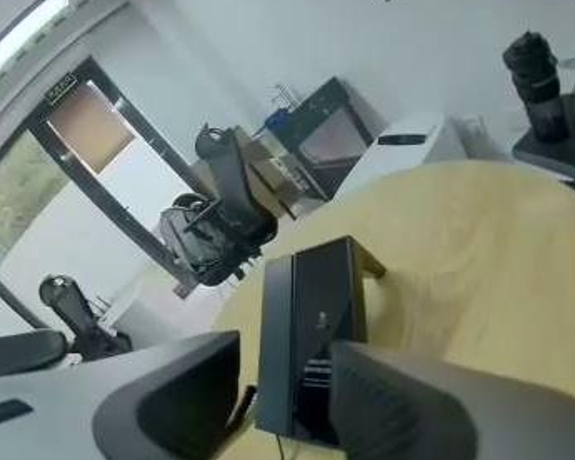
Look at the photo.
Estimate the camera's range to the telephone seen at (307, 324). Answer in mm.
~223 mm
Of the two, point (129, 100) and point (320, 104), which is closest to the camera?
point (320, 104)
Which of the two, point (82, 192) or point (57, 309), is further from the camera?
point (82, 192)
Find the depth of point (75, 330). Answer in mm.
~1203 mm
